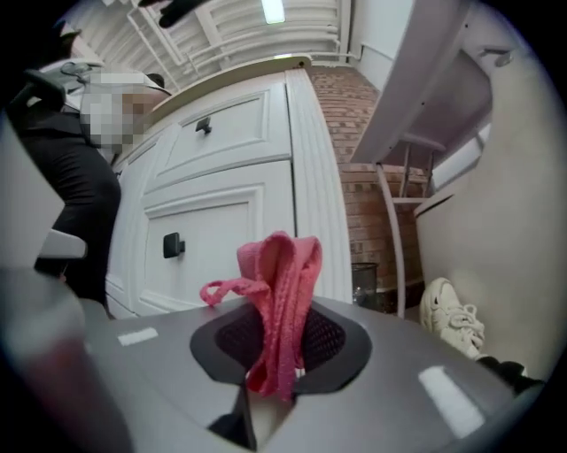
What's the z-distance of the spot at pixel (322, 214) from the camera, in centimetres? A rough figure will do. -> Around 13 cm.
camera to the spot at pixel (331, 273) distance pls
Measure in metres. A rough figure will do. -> Around 0.12 m.
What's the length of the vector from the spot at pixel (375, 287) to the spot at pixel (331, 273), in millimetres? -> Around 492 mm.
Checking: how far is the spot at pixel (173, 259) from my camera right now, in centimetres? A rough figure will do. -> Around 15 cm.
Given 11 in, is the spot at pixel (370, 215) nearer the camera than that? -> Nope.
